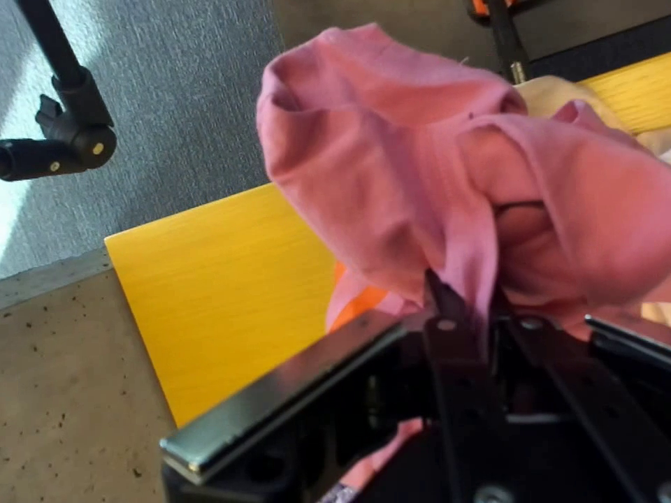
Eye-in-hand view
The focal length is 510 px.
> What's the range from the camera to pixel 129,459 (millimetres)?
488
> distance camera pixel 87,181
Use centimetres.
148.9
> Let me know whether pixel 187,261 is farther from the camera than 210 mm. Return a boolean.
True
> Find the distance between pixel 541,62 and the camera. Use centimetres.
36.2
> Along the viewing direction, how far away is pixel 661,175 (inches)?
5.7
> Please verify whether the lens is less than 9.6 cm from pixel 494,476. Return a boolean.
True
